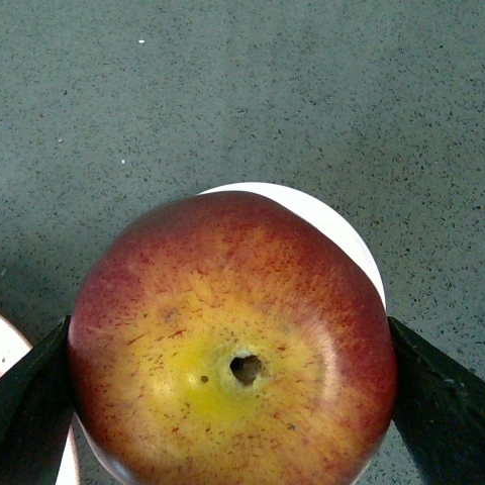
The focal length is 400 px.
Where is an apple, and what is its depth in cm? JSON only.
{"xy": [231, 354], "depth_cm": 7.4}
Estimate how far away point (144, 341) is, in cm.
7.5
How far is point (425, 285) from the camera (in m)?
0.229
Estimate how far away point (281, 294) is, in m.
0.075
